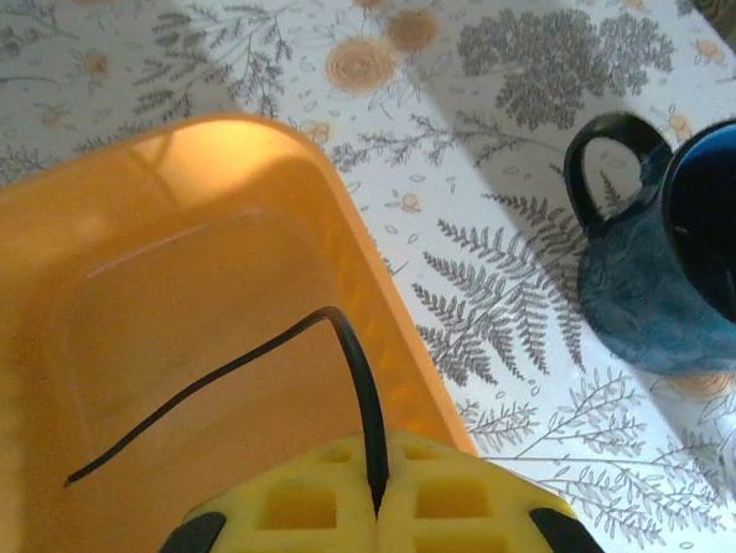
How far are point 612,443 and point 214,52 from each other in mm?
301

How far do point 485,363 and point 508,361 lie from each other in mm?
12

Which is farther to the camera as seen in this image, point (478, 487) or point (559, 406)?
point (559, 406)

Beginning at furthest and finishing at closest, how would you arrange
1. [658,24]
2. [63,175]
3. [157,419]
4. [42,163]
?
[658,24]
[42,163]
[157,419]
[63,175]

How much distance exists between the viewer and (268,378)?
0.737ft

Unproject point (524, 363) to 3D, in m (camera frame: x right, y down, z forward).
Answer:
(0.075, 0.042, 0.232)

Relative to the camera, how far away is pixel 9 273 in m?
0.203

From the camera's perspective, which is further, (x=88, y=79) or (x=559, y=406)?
(x=88, y=79)

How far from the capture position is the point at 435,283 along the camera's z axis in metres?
0.244

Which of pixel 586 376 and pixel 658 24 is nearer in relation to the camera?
pixel 586 376

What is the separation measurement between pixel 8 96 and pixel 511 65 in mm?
295

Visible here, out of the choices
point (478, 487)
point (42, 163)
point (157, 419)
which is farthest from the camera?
point (42, 163)

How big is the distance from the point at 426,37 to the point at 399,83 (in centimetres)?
3.8

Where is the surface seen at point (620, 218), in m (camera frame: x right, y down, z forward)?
(0.105, -0.024, 0.199)

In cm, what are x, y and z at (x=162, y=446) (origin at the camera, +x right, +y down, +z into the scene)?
(-9.1, 7.6, 21.4)

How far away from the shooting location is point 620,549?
20.7cm

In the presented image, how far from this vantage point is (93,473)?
20.9 cm

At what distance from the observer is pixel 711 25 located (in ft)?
0.973

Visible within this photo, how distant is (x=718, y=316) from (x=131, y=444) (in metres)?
0.233

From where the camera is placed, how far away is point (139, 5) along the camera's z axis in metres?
0.299

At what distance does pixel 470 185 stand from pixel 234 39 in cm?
16.8

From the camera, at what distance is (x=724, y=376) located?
230 mm

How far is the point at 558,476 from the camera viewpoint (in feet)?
0.709
